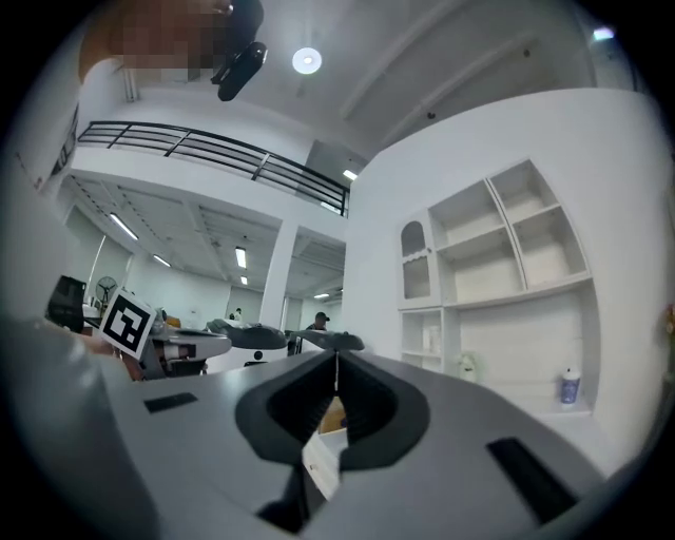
Q1. How distant is the point at <371, 190> from the point at <413, 250>? Answer in meters.
A1. 1.56 m.

Q2. At what distance from the camera does the point at <401, 236> appear? Answer in meters.
A2. 1.10 m.

Q3. I'd like the distance from the camera to the point at <247, 162>. Answer in meters.
A3. 2.02 m.

Q4. Give me the depth of the point at <371, 190>. Answer in meters.
A4. 2.14 m.

Q5. The point at <413, 250> or the point at <305, 217>: which one is nearer the camera?
A5. The point at <413, 250>.

Q6. What distance is the point at <385, 178> from the camera at? Answer in meters.
A6. 1.89 m.

Q7. How far is the point at <409, 218> from where the picture was taken? Answer in meters.
A7. 1.06 m.

Q8. Distance between the point at <305, 217> and the point at <385, 178> please
Answer in meters.
A8. 1.21 m.

